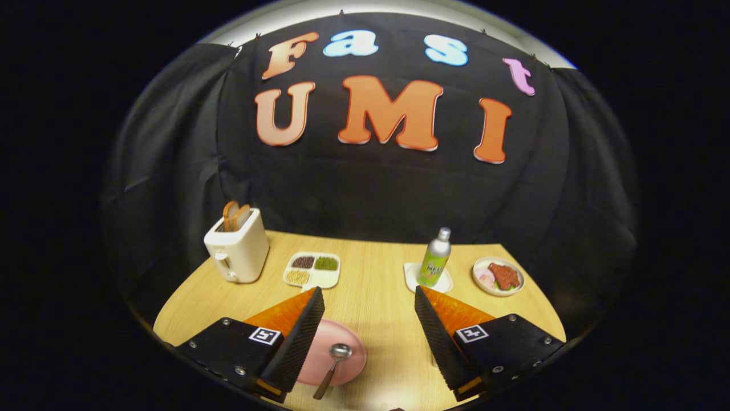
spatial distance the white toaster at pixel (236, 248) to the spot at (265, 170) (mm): 507
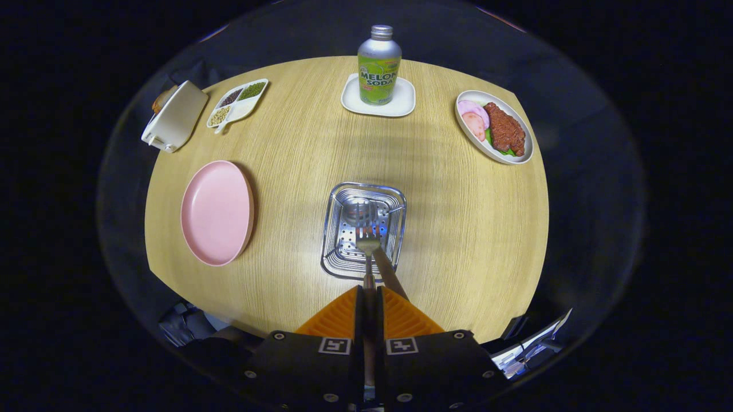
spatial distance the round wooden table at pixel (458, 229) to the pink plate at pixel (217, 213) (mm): 428
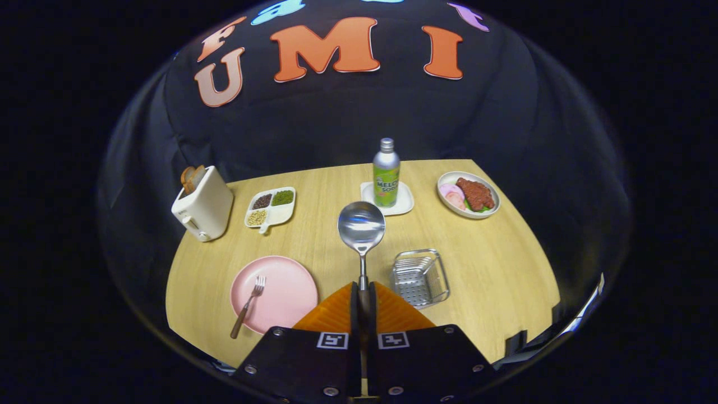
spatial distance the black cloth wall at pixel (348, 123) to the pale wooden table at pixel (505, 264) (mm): 694
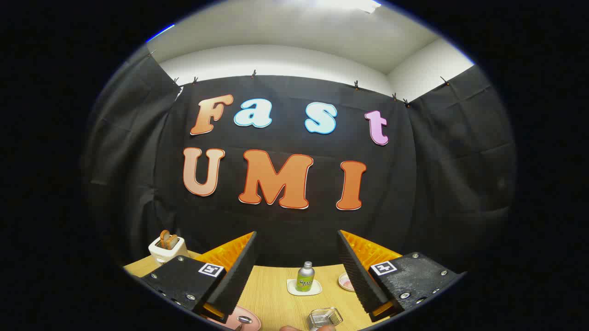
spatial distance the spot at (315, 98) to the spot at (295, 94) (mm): 130
